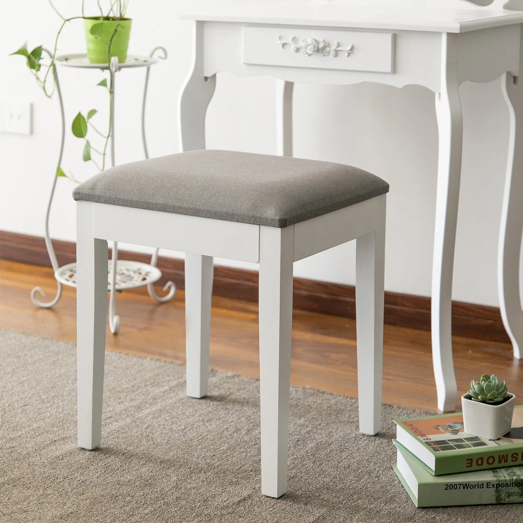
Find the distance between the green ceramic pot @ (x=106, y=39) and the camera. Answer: 262.7 cm
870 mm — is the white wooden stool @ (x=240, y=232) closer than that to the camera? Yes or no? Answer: no
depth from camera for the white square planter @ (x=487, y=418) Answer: 198.9 cm
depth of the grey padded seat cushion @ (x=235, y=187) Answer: 191.9 cm
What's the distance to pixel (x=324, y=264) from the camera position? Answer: 288.1 cm
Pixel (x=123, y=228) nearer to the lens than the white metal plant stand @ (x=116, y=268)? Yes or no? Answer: yes
